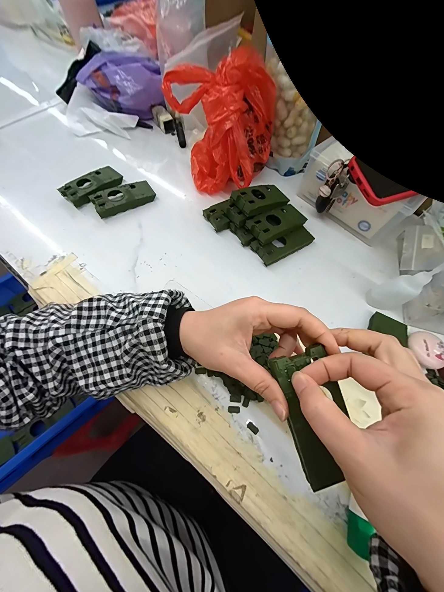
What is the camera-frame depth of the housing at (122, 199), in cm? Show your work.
Edge pixels: (94, 208), (151, 188)
Actual size parallel to the image plane ≈ 10.9 cm
Size in pixels = sqrt((151 - 94)^2 + (208 - 188)^2) = 60 px
Focal length ≈ 210 px
Depth = focal length * actual size / size in pixels = 210 * 10.9 / 60 = 38.1 cm
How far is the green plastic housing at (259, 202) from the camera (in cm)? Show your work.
Edge pixels: (230, 197), (289, 200)
Actual size parallel to the image plane ≈ 9.8 cm
Size in pixels = sqrt((289 - 230)^2 + (200 - 197)^2) = 59 px
Depth = focal length * actual size / size in pixels = 210 * 9.8 / 59 = 34.9 cm
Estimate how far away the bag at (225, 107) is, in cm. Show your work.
Edge pixels: (198, 65), (241, 188)
Actual size parallel to the image plane ≈ 21.4 cm
Size in pixels = sqrt((241 - 198)^2 + (188 - 65)^2) = 130 px
Depth = focal length * actual size / size in pixels = 210 * 21.4 / 130 = 34.6 cm
